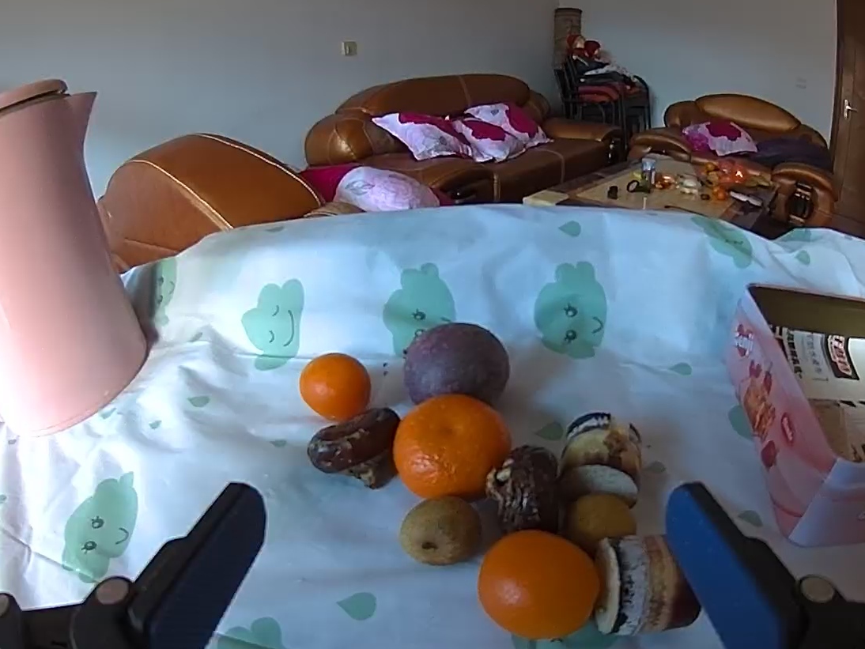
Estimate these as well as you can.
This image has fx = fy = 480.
the small brownish-green round fruit at pixel (440, 531) how wide
In centimeters, please.
Answer:
~2.9 cm.
For this image, determine the depth of the small brownish-green round fruit at pixel (440, 531). In centimeters, please.
Answer:
~16.1 cm.
